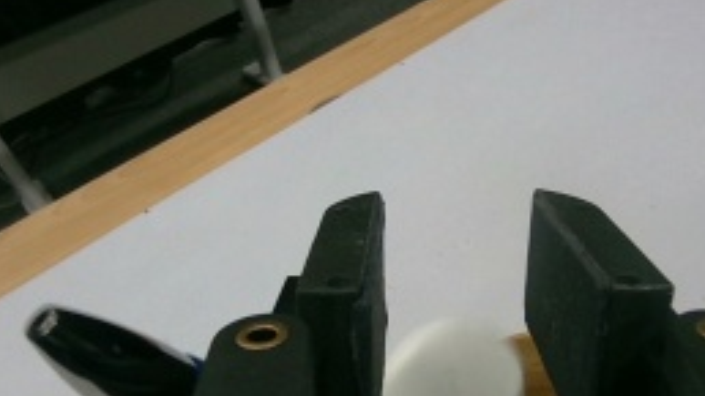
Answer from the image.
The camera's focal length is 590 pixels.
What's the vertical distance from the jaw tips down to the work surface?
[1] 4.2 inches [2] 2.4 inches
1
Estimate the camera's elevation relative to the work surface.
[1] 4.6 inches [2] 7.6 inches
2
